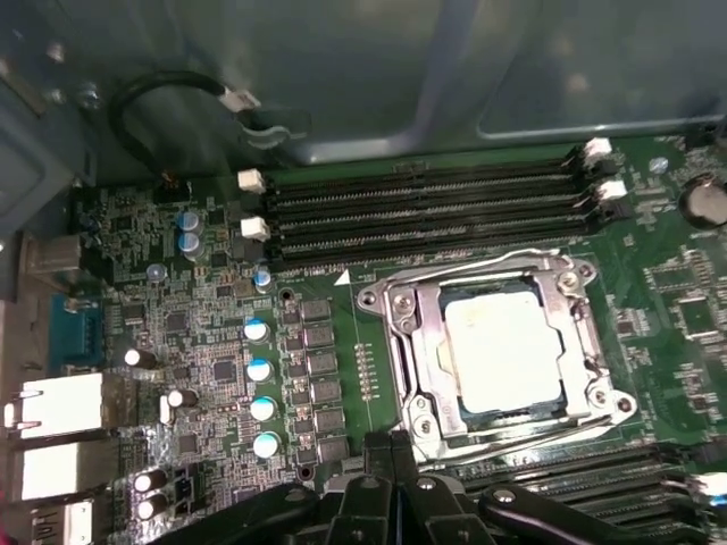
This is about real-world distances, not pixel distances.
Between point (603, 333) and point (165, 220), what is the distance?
18.7 centimetres

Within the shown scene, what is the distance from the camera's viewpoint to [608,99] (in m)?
0.185

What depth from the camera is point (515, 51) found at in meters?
0.151

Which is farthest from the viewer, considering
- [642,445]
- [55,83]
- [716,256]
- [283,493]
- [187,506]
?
[716,256]

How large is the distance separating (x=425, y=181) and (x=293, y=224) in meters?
0.060

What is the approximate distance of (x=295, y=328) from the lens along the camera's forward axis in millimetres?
175

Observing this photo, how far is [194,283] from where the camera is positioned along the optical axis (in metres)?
0.178

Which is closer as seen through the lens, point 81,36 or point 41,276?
point 81,36

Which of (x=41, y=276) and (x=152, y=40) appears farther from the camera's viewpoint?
(x=41, y=276)

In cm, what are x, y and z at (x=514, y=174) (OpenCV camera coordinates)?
(6.8, -4.6, 20.0)

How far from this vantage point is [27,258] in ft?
0.488

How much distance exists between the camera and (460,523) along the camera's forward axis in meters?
0.089

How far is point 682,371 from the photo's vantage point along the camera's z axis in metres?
0.183

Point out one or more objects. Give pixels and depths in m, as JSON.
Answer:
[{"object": "cover", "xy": [422, 341], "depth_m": 0.172}, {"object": "cpu", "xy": [500, 345], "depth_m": 0.172}]

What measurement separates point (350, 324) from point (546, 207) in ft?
0.328

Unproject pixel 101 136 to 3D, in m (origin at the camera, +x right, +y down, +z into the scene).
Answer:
(-0.089, -0.048, 0.152)

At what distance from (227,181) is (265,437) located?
0.106 m

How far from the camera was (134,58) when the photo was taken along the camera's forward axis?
5.16 inches
